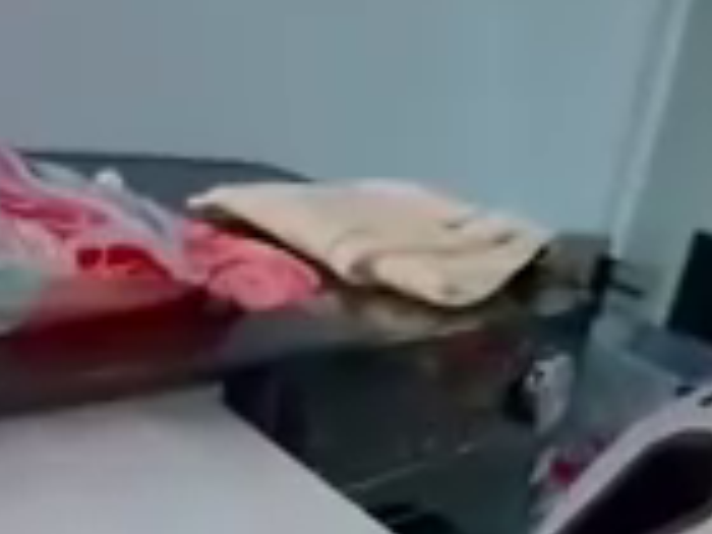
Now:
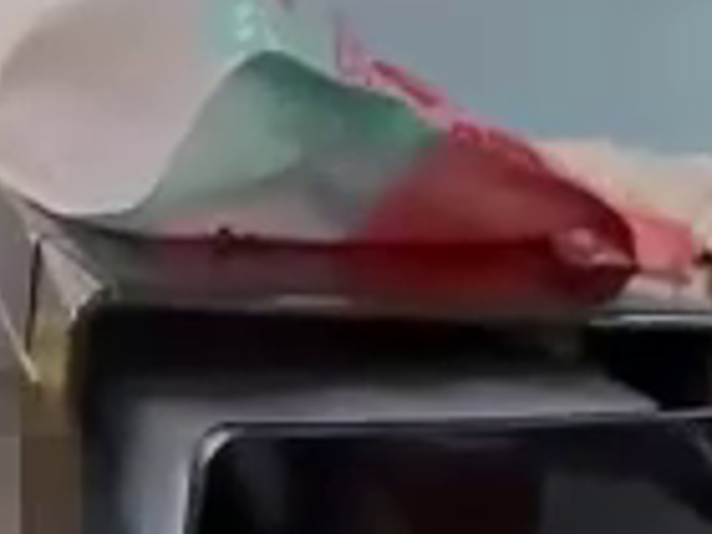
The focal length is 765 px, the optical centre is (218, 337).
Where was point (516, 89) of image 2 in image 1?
[287, 81]
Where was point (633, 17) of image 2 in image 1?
[398, 9]
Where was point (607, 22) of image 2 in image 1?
[373, 15]
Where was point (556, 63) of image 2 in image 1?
[325, 55]
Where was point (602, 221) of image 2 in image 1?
[202, 288]
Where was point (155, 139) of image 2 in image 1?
out of view
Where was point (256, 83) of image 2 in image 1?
out of view
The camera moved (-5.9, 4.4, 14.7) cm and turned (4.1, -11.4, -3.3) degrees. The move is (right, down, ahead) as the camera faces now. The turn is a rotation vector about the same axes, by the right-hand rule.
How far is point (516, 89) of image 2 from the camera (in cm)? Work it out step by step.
Match in image 1: (287, 81)
Lens distortion: too large to triangulate
Depth ≈ 106.2 cm
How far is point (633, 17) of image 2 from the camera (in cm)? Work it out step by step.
Match in image 1: (398, 9)
Lens distortion: too large to triangulate
Depth ≈ 111.1 cm
